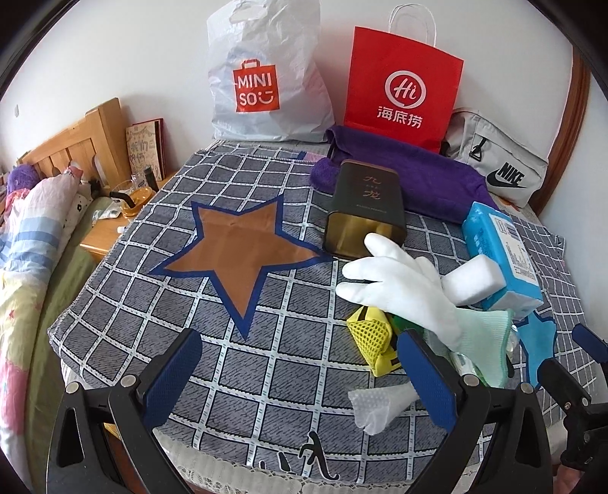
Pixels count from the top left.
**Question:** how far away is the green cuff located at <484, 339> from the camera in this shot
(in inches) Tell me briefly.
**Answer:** Close to 5.3 inches.

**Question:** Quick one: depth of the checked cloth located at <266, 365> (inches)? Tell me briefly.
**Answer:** About 7.0 inches from the camera.

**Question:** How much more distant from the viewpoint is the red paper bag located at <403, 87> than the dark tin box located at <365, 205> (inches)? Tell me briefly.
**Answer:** Roughly 4.3 inches farther from the camera.

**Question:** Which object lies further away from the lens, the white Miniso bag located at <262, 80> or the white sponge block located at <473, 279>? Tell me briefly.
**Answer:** The white Miniso bag is deeper.

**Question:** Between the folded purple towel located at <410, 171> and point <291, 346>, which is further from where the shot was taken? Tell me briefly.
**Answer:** The folded purple towel located at <410, 171> is the more distant one.

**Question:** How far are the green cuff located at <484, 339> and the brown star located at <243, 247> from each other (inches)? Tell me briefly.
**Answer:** Estimated: 9.9 inches.

